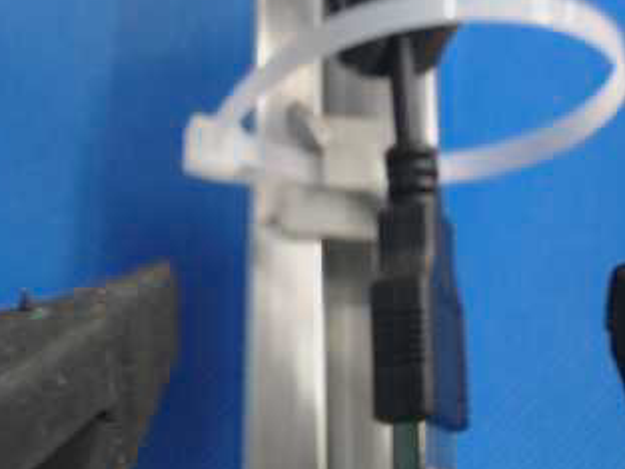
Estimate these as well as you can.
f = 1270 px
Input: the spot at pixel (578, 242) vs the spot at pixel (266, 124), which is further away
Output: The spot at pixel (578, 242)
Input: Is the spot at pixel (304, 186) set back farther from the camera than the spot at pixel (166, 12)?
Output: No
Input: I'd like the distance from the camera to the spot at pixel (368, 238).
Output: 17.9 cm
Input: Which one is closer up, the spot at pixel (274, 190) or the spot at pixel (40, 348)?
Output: The spot at pixel (40, 348)
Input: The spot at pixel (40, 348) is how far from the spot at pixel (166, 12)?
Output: 13.3 cm
